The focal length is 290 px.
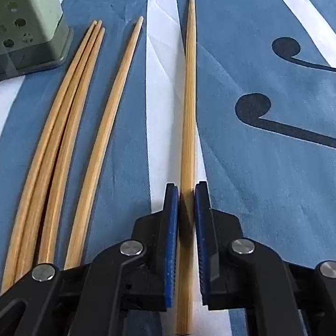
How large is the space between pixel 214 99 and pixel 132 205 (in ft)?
0.260

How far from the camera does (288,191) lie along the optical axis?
12.9 cm

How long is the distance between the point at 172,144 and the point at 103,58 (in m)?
0.097

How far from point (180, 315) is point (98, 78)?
0.512 ft

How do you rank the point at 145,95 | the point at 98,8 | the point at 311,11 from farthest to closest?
the point at 98,8 → the point at 311,11 → the point at 145,95

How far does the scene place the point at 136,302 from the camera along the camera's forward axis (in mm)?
72

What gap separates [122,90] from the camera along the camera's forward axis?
177 millimetres

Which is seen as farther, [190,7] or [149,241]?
[190,7]

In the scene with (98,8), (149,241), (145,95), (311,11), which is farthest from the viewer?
(98,8)

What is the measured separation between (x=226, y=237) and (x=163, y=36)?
0.172 metres

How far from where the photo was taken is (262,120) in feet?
0.500

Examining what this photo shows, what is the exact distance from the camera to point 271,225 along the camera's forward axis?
0.123 metres

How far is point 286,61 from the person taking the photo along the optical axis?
0.176 m

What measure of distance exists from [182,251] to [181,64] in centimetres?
12.5

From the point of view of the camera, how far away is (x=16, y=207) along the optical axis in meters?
0.144

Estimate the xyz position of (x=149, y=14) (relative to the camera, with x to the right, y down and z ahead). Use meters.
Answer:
(-0.018, -0.134, 0.227)

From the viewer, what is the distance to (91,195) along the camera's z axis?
139 mm

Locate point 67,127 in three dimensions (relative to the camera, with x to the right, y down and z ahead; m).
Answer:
(-0.060, -0.022, 0.162)

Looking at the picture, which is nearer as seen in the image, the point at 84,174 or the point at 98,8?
the point at 84,174

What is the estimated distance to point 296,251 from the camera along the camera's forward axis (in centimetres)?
11.5

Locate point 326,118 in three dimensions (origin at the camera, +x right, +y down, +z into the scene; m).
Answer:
(0.093, -0.026, 0.147)

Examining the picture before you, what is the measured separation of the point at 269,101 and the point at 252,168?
4.8cm

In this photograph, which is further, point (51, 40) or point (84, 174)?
point (51, 40)
